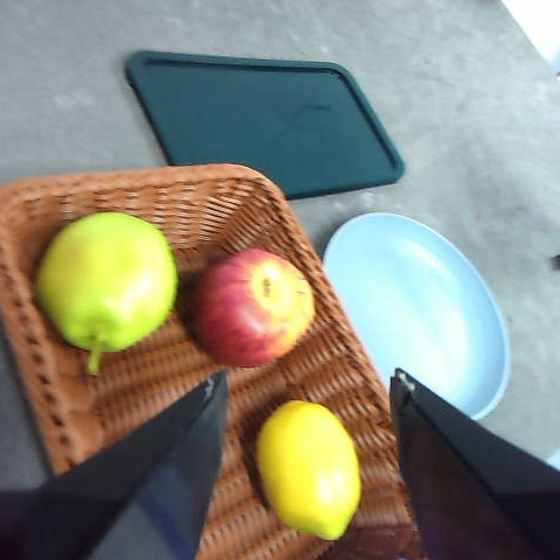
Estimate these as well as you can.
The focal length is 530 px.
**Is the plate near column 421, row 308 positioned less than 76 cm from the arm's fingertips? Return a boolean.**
True

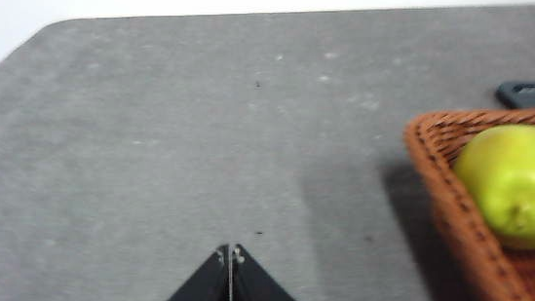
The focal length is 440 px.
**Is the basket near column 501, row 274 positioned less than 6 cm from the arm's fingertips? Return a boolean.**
False

